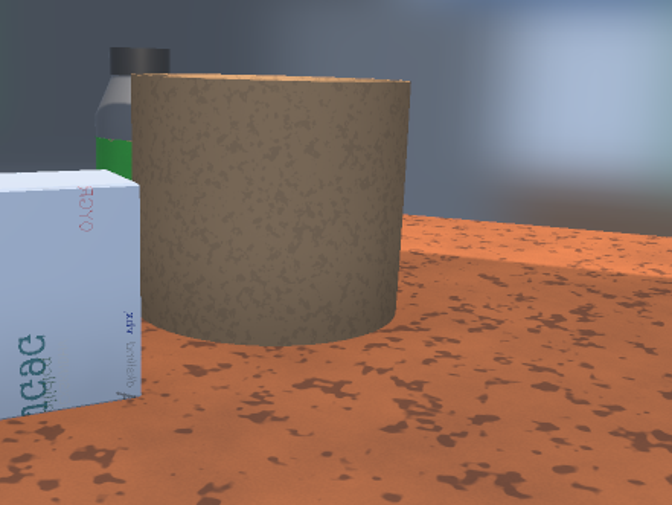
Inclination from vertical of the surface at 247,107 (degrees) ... 0
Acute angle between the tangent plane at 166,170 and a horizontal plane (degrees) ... 90
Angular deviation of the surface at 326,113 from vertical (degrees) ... 0
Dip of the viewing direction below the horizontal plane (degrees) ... 13
